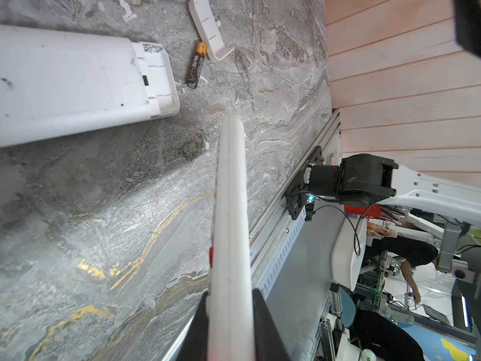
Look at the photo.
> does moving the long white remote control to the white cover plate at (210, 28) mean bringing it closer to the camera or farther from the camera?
farther
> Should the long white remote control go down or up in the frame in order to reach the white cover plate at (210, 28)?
up
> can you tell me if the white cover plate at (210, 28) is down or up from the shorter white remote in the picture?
up
